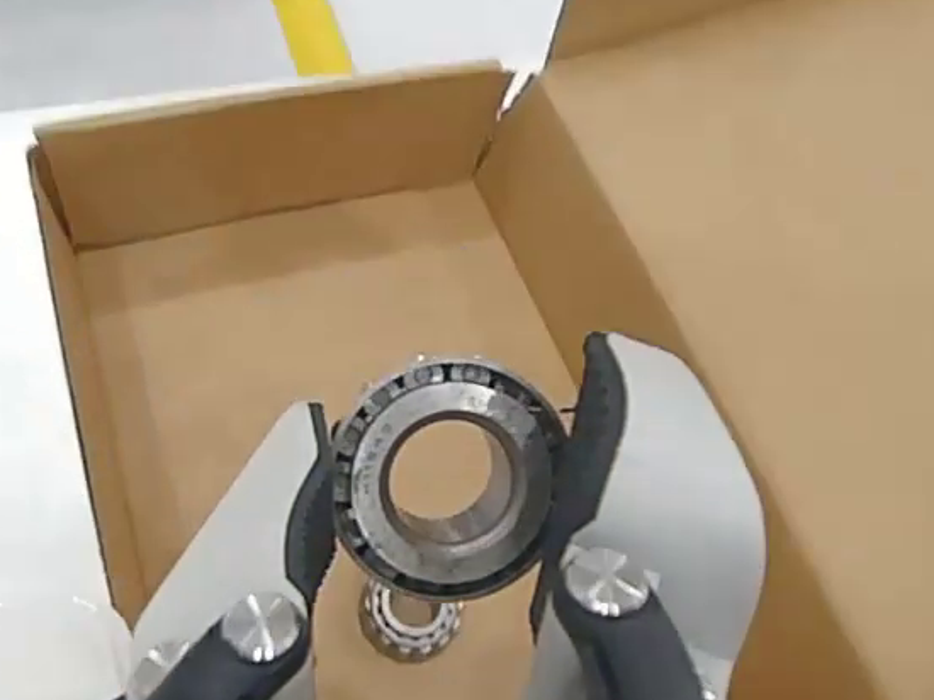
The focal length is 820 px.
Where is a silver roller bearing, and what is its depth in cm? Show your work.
Position in the image: (459, 554)
Edge pixels: (450, 359), (450, 602)
Size in the image = 602 - 359 = 243 px
Physical size ~ 3.7 cm
Depth = focal length * physical size / size in the image = 820 * 3.7 / 243 = 12.5 cm
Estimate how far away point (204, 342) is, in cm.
34.8
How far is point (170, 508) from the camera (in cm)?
31.2
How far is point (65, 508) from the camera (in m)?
0.31
